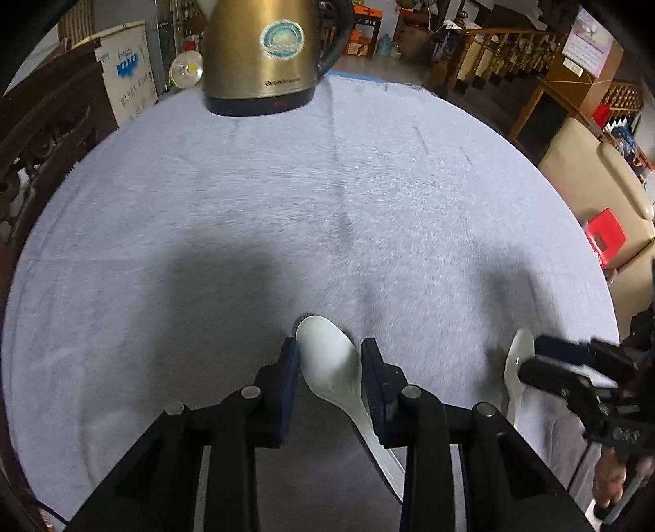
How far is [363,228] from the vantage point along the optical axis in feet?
0.588

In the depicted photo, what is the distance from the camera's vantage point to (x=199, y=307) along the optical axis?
13.9 cm

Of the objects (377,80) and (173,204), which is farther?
(377,80)

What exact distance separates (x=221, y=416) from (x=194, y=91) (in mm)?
462

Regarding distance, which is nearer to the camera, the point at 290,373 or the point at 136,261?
the point at 290,373

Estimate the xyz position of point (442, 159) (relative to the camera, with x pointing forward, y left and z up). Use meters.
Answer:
(0.246, -0.136, 0.142)

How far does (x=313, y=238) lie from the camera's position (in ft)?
0.558

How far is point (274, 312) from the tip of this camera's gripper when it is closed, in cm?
3.7

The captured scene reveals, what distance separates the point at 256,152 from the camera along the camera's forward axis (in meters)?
0.209

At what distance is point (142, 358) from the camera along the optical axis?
118 mm

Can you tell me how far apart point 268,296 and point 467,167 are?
27.5cm

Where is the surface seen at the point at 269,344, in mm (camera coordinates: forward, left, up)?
(135, 32, -36)

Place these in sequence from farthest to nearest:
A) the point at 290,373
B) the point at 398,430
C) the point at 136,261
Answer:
the point at 136,261 → the point at 290,373 → the point at 398,430

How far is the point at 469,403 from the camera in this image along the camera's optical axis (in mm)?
130

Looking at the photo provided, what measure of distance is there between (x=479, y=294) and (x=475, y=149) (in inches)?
9.84

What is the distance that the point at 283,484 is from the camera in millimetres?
100

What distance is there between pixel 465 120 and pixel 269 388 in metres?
0.503

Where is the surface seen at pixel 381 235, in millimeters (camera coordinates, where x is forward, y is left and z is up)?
(179, -40, 33)

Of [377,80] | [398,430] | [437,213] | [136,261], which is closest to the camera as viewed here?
[398,430]

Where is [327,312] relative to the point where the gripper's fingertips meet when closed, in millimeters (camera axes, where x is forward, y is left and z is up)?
(17, -1, 16)

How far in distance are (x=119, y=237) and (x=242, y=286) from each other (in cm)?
12.4

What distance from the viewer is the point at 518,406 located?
0.397 ft

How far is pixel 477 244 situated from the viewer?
191 millimetres

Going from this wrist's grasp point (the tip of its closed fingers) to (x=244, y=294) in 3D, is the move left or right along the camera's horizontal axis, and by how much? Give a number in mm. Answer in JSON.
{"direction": "left", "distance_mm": 50}

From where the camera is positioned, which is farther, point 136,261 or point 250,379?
point 136,261

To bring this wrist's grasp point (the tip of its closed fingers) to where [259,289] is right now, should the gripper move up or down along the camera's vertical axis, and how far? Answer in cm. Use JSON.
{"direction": "up", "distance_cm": 2.9}

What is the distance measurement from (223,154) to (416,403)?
0.244 m
